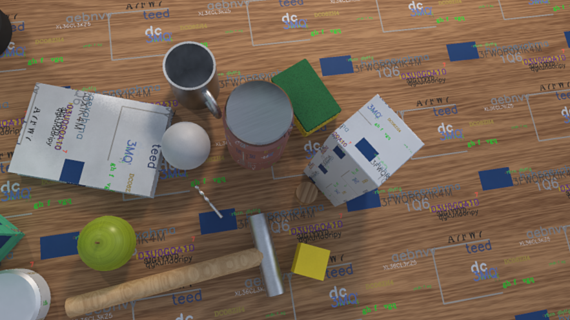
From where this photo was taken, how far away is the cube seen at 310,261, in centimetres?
approx. 54.4 centimeters
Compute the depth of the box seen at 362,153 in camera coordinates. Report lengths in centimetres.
approx. 40.7 centimeters
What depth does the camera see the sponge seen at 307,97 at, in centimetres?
approx. 59.8 centimeters
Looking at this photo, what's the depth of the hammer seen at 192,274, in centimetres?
approx. 54.1 centimeters
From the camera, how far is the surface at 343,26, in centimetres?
approx. 66.4 centimeters
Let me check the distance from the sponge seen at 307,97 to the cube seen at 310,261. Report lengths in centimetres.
approx. 23.3 centimeters
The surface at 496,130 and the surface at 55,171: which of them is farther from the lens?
the surface at 496,130
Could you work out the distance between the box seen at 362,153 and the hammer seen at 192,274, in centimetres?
approx. 28.7 centimeters
